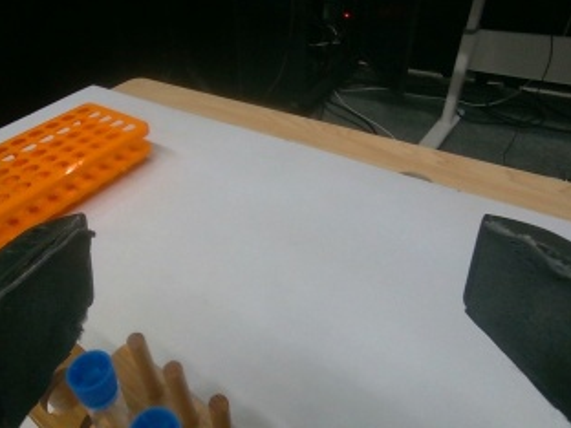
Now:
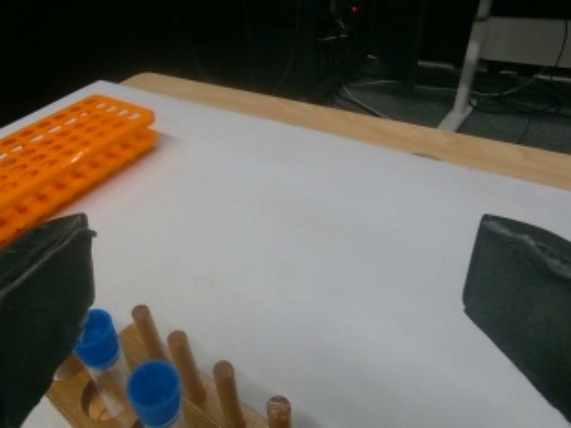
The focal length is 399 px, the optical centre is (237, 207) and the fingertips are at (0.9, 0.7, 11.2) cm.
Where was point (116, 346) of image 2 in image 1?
[115, 387]
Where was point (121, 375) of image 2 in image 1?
[119, 412]
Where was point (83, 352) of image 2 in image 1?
[82, 394]
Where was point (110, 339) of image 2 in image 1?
[109, 381]
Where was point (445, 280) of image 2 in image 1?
[441, 296]
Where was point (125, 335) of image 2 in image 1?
[119, 358]
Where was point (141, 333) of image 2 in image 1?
[137, 363]
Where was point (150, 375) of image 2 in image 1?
[151, 422]
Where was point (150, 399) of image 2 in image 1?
out of view
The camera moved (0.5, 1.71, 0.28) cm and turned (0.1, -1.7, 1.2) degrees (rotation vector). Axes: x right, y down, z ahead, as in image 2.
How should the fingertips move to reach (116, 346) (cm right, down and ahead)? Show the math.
Match in image 1: (115, 387)
Lens distortion: small
Without the rotation = (115, 387) rotated by (-0.1, 1.7, -1.2) degrees = (132, 389)
Parallax in y = 389 − 346 = 43 px
Pixels from centre = 389 − 207 = 182 px
Depth = (focal length × move down − pixels from centre × move ahead) ÷ parallax = (399 × 1.71 − 182 × 0.28) ÷ 43 = (682.29 − 50.96) ÷ 43 = 631.33 ÷ 43 = 14.7 cm
Right of the camera = (x − centre x) × depth ÷ focal length = (116 − 237) × 14.7 ÷ 399 = -4.5 cm
Down from the camera = (y − centre y) × depth ÷ focal length = (346 − 207) × 14.7 ÷ 399 = 5.1 cm
From the fingertips = (right, down, depth) − fingertips = (-4.5, 5.1, 14.7) − (0.9, 0.7, 11.2) = (-5.4, 4.4, 3.5) cm
Between the fingers? no
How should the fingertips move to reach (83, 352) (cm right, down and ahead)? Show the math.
Match in image 1: (82, 394)
Lens distortion: small
Without the rotation = (82, 394) rotated by (-0.1, 1.7, -1.2) degrees = (99, 396)
Parallax in y = 396 − 352 = 44 px
Pixels from centre = 396 − 207 = 189 px
Depth = (focal length × move down − pixels from centre × move ahead) ÷ parallax = (399 × 1.71 − 189 × 0.28) ÷ 44 = (682.29 − 52.92) ÷ 44 = 629.37 ÷ 44 = 14.3 cm
Right of the camera = (x − centre x) × depth ÷ focal length = (83 − 237) × 14.3 ÷ 399 = -5.5 cm
Down from the camera = (y − centre y) × depth ÷ focal length = (352 − 207) × 14.3 ÷ 399 = 5.2 cm
From the fingertips = (right, down, depth) − fingertips = (-5.5, 5.2, 14.3) − (0.9, 0.7, 11.2) = (-6.4, 4.5, 3.1) cm
Between the fingers? no
